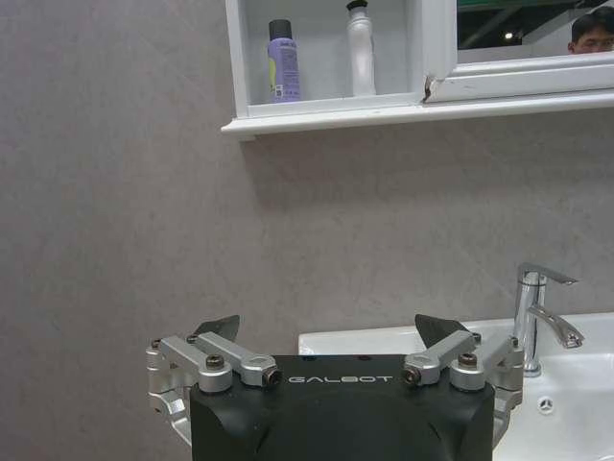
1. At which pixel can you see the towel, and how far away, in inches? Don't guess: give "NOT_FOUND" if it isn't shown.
NOT_FOUND
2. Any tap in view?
yes
